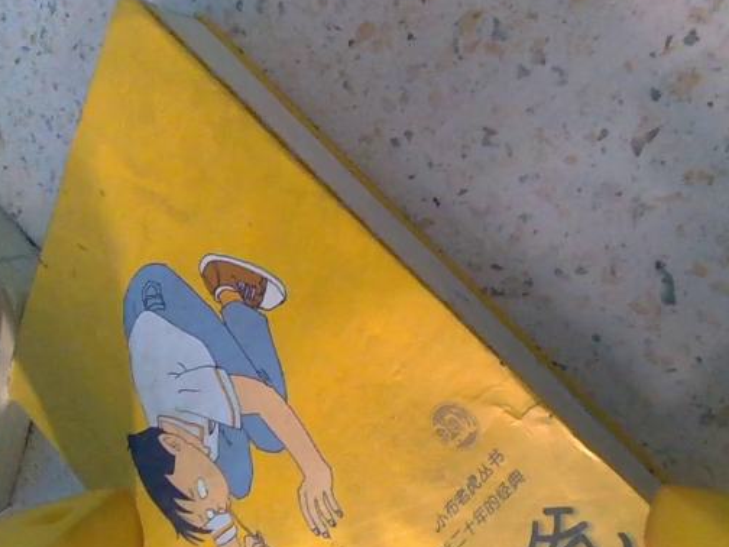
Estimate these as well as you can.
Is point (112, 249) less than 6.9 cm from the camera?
no
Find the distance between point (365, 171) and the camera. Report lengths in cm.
12.0 cm
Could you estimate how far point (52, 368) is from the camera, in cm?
17.0 cm
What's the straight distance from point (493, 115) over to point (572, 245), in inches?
1.1 in
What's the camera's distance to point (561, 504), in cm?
9.6 cm
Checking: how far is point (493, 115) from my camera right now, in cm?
10.4 cm
